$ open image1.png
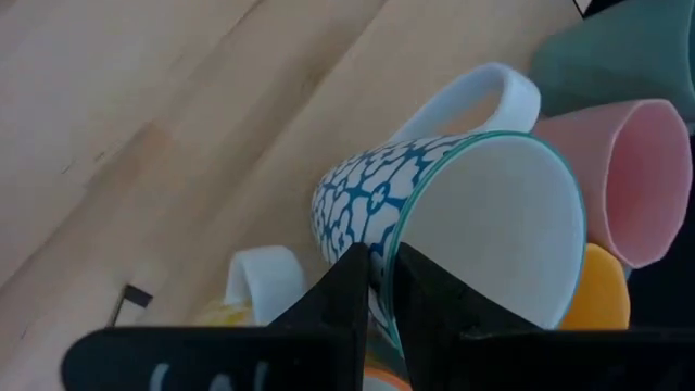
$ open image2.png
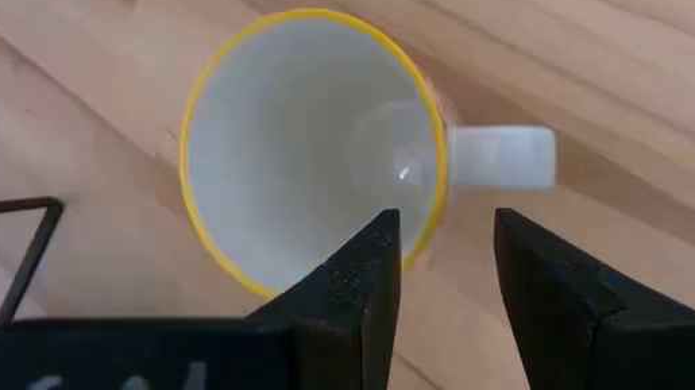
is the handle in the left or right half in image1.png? right
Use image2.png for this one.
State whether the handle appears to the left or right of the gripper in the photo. right
